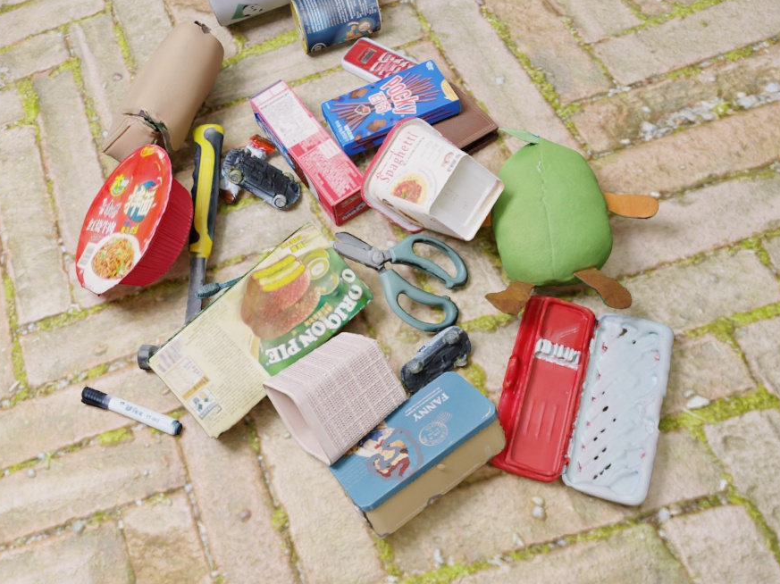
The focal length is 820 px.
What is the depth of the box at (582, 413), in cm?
85.2
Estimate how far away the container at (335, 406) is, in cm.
85.4
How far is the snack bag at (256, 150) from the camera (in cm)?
106.6
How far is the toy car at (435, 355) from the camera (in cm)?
89.5
